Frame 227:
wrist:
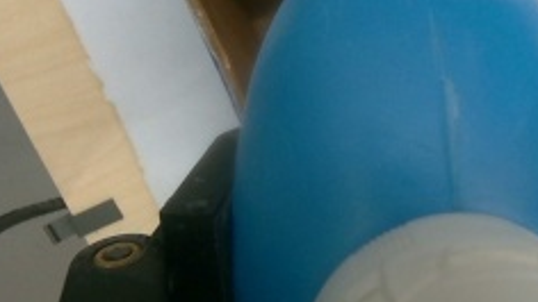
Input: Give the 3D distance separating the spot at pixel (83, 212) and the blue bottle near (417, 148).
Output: 44.2 centimeters
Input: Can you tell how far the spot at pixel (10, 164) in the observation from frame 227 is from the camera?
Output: 132.7 centimeters
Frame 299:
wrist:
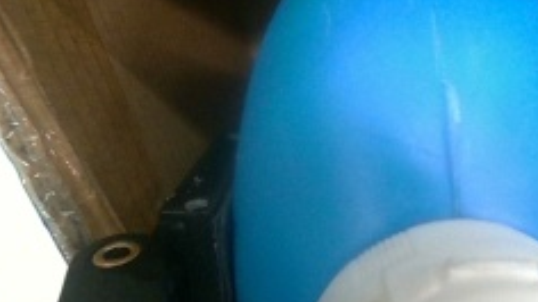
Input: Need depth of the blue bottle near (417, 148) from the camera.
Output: 6.5 centimeters
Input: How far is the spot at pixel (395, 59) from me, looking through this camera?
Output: 6.8 centimeters
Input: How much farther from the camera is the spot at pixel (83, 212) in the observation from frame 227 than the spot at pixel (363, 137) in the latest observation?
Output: 40.0 centimeters
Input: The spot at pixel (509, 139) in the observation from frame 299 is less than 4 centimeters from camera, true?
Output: no
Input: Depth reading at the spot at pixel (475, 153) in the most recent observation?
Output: 6.5 centimeters
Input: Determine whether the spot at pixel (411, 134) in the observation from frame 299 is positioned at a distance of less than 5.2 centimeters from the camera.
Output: no
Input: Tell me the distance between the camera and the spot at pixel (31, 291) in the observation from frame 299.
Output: 28.5 centimeters
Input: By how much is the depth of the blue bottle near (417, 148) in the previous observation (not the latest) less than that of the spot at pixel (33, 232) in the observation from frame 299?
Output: 20.4 centimeters
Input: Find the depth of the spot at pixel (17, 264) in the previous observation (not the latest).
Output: 140.4 centimeters
